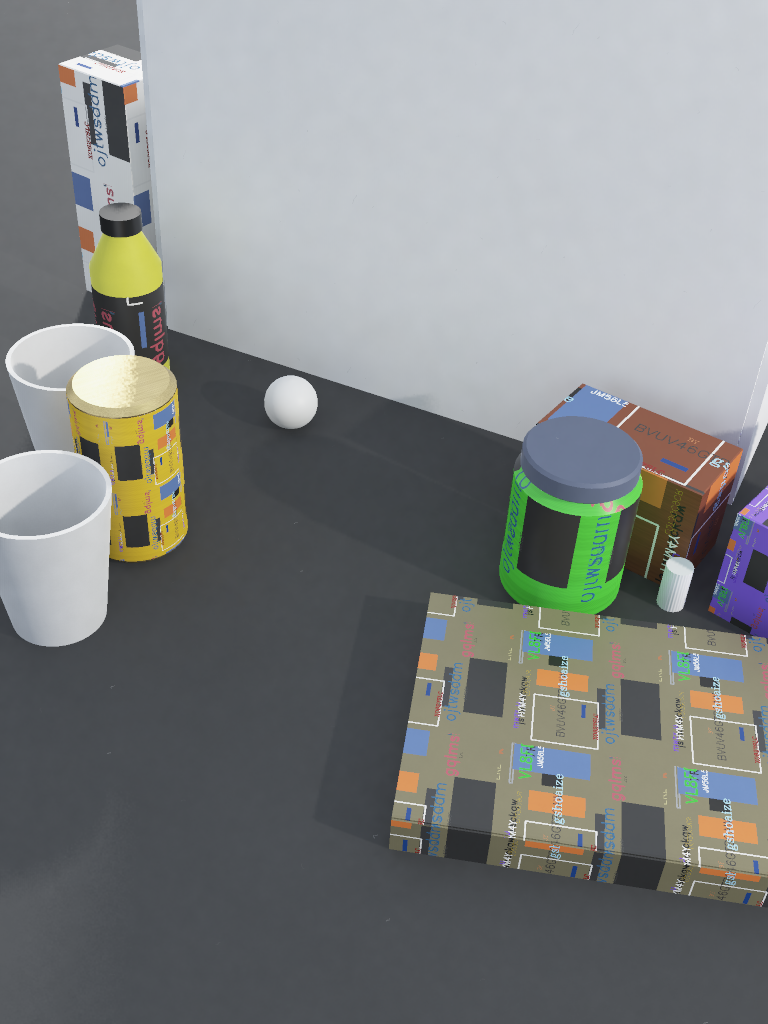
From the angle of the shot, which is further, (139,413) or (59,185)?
(59,185)

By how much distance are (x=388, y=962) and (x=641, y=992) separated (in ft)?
0.393

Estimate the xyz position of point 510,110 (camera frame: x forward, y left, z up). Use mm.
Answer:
(757, -80, 255)

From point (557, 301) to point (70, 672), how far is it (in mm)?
404

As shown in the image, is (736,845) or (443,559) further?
(443,559)

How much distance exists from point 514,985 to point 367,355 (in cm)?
50.3

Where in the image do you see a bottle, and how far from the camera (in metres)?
(129, 282), 0.870 metres

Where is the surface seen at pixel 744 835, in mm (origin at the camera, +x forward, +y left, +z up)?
(603, -182, -163)

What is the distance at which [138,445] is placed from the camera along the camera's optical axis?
2.344 ft

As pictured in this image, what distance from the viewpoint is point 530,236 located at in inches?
31.53

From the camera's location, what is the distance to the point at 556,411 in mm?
788

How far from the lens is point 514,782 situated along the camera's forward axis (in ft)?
2.040

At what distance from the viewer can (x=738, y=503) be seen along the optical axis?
854 mm

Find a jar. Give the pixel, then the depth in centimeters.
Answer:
(571, 514), 69.4 centimeters

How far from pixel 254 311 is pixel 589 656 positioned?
1.365ft

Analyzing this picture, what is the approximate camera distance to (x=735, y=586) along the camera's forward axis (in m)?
0.741

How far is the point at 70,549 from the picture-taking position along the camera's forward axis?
663mm

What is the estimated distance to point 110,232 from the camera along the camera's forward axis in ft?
2.814

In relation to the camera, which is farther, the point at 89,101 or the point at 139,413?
the point at 89,101
